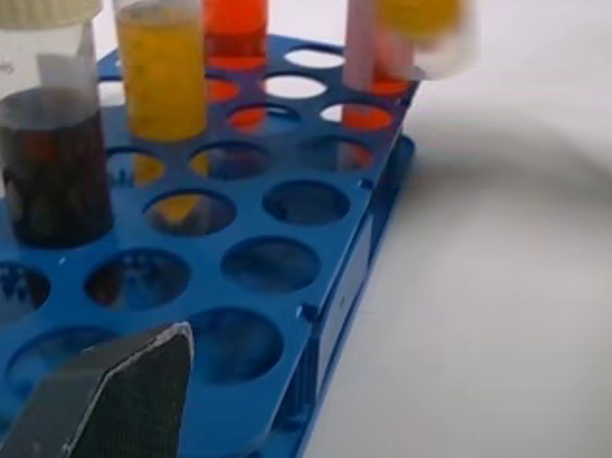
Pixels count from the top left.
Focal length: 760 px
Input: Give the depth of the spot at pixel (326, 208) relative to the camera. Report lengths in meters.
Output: 0.260 m
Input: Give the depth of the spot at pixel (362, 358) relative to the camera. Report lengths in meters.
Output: 0.250 m
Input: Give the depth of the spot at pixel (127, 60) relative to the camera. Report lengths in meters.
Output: 0.268 m
